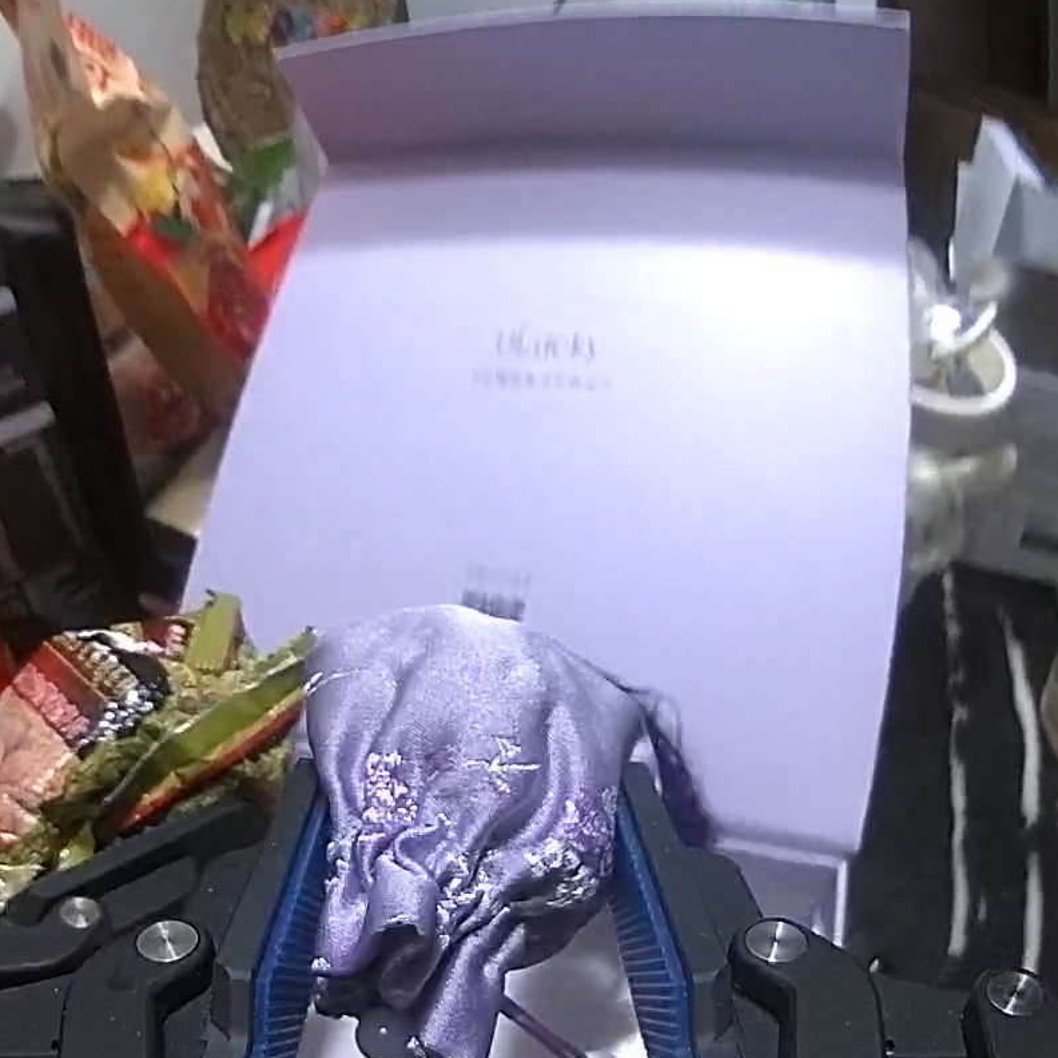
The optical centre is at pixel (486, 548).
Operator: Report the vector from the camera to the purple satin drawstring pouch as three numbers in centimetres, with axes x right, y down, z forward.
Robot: [0.0, 2.5, 10.6]
